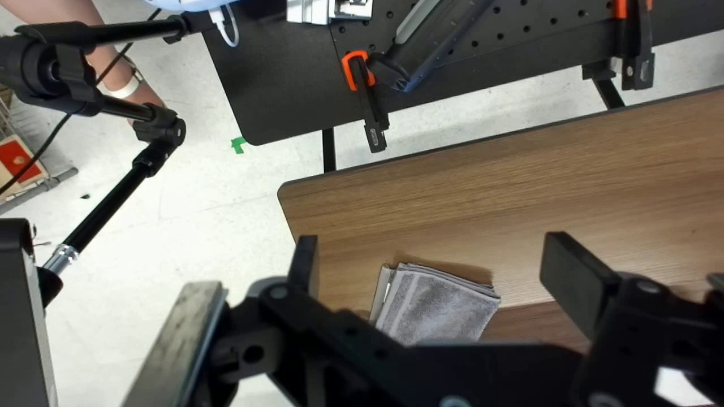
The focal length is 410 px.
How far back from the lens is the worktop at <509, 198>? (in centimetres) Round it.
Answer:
59 centimetres
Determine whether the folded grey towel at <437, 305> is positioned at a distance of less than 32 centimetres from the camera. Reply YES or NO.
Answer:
NO
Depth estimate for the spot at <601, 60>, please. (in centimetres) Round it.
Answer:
45 centimetres
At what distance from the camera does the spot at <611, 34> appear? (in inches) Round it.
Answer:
17 inches
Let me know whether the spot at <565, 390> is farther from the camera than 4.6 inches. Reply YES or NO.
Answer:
NO
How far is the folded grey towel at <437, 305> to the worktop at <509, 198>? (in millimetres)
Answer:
208 millimetres
